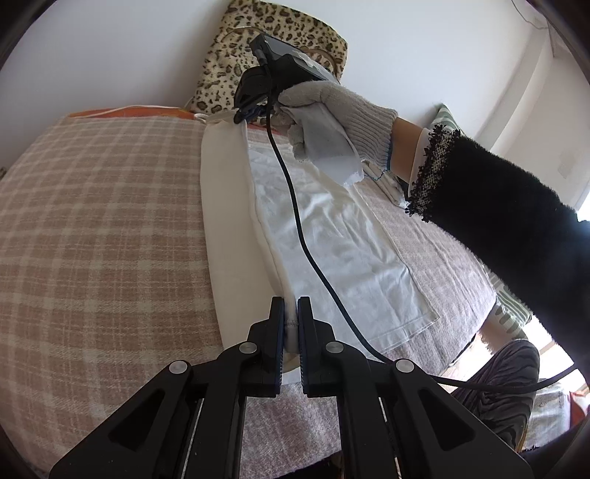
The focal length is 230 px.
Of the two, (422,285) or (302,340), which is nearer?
(302,340)

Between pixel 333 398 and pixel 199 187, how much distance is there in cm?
27.0

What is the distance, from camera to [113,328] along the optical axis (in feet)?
0.391

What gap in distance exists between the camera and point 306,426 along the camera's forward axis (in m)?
0.128

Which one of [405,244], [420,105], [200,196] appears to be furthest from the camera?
[420,105]

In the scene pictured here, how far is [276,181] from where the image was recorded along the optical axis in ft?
1.088

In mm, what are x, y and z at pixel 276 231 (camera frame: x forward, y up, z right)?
(258, 15, -17)

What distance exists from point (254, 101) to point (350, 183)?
0.177 meters

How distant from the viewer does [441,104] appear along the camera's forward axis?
728 mm

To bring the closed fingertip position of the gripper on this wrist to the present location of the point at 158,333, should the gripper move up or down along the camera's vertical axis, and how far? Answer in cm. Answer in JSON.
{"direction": "down", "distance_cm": 3.0}

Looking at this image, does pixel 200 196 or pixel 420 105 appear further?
pixel 420 105

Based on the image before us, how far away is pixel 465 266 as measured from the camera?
0.496m

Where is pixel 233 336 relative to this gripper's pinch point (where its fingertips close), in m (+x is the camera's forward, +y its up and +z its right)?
(0.012, -0.028, -0.039)

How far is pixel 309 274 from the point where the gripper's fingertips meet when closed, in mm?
106

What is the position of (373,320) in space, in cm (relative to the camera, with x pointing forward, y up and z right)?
(22.7, -8.3, 8.9)

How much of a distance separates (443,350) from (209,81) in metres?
0.691

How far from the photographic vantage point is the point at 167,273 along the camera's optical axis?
0.170 meters

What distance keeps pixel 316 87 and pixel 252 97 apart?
104mm

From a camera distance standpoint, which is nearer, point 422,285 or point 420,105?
point 422,285

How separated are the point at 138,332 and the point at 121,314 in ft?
0.068

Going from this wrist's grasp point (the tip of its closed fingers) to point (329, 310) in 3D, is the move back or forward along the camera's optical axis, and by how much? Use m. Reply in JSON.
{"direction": "forward", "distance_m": 0.084}

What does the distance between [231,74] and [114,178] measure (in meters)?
0.393

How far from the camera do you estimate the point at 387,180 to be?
52.5cm

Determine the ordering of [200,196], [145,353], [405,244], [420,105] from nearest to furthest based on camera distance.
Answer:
[145,353] < [200,196] < [405,244] < [420,105]

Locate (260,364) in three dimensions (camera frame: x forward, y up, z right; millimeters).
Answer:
(73, -43, -11)

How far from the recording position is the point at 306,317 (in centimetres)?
10.0

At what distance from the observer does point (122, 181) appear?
0.214 metres
